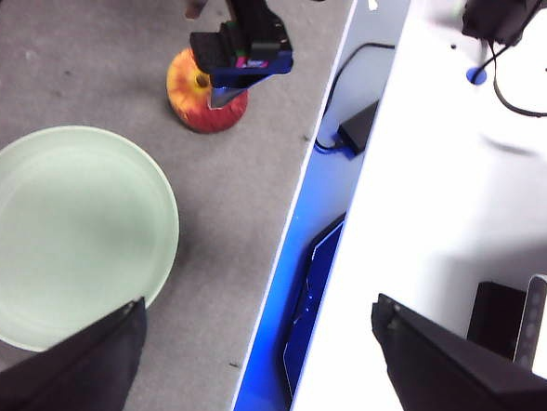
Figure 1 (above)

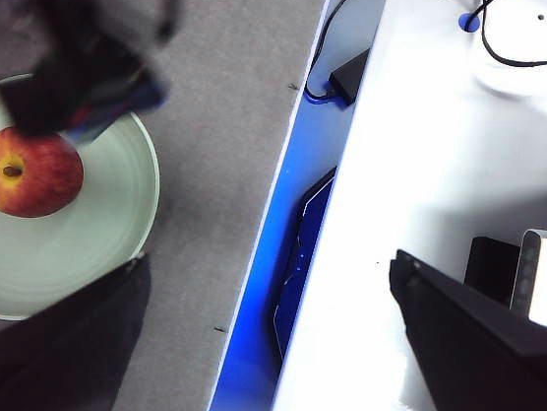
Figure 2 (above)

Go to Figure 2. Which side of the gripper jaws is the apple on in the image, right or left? left
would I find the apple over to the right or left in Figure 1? left
